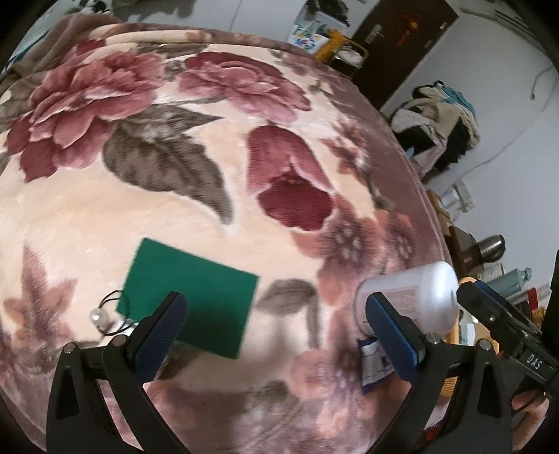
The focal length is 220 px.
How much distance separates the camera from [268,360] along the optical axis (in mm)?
225

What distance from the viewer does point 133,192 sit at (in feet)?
0.868

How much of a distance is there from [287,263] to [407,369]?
0.228m

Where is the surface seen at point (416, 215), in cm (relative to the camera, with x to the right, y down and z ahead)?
(35.8, -4.5, 47.9)

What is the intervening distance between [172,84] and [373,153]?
58.0cm

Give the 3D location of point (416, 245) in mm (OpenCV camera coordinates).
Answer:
(321, 29, 426)

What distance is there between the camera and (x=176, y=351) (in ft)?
0.664

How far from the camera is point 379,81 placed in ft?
5.623

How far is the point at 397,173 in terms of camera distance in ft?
1.775

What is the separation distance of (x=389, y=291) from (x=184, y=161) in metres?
0.366

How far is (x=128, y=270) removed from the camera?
0.208 meters

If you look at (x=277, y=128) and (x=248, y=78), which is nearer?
(x=277, y=128)

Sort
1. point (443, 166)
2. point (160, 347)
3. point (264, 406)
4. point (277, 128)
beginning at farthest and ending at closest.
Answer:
point (443, 166), point (277, 128), point (264, 406), point (160, 347)

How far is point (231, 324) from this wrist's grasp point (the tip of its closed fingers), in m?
0.111

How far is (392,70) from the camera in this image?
61.91 inches

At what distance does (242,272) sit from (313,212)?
17.0 centimetres

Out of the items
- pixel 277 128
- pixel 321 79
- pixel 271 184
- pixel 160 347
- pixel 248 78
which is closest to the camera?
pixel 160 347

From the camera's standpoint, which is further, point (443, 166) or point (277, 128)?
point (443, 166)

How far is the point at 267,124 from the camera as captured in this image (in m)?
0.430

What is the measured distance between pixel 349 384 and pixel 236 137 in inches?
17.83

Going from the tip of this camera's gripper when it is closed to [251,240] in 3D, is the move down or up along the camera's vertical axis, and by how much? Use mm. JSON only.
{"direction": "up", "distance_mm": 25}

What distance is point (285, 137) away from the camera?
1.406ft

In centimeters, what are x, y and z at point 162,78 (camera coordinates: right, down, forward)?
(-31.8, -42.3, 41.1)

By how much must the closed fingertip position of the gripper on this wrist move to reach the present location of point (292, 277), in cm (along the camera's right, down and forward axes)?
(1.8, 2.3, 14.9)

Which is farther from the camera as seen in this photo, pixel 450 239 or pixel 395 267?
pixel 450 239

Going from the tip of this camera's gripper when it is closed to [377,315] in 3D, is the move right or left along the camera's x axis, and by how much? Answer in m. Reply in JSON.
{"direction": "right", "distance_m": 0.050}

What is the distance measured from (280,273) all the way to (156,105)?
1.362ft
